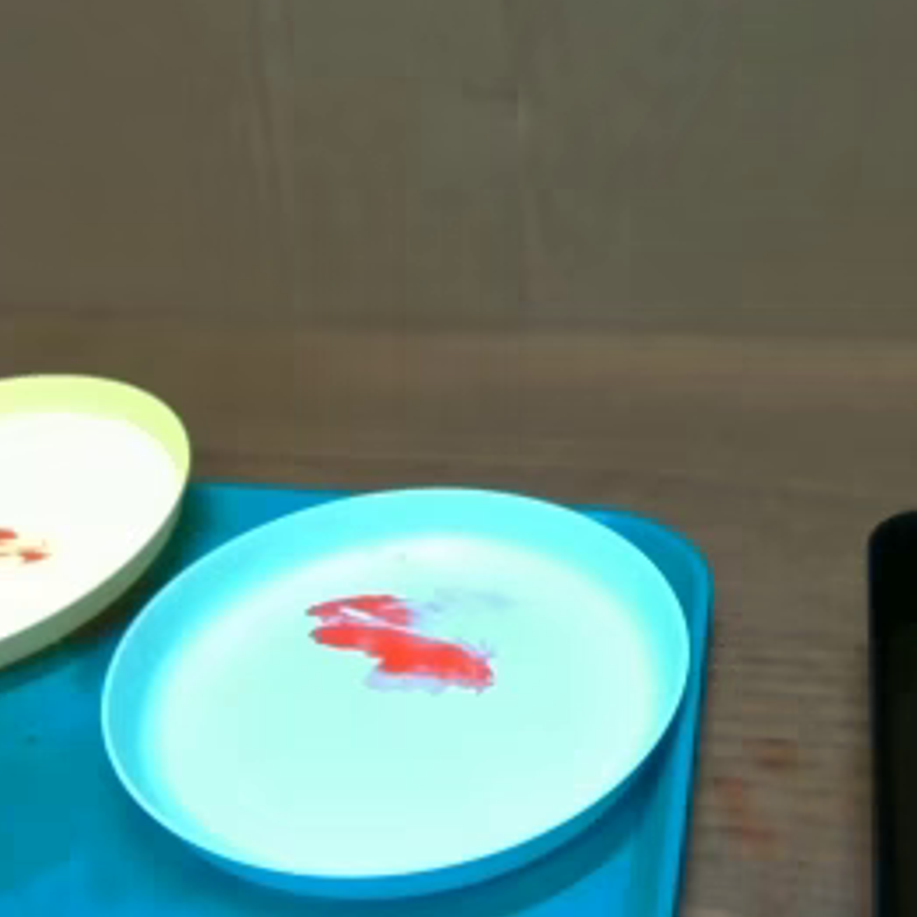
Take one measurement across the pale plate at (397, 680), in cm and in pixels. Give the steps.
True size ≈ 18.3 cm
Edge pixels: (112, 765), (685, 621)
Apparent size = sqrt((685 - 112)^2 + (765 - 621)^2) = 591 px
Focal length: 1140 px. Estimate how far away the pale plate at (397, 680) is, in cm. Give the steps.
Depth = focal length * true size / apparent size = 1140 * 18.3 / 591 = 35.3 cm
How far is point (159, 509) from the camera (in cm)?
45.3
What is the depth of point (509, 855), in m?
0.301
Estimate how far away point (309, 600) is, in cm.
42.2
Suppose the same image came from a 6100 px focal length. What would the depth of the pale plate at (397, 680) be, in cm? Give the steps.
Depth = focal length * true size / apparent size = 6100 * 18.3 / 591 = 188.9 cm
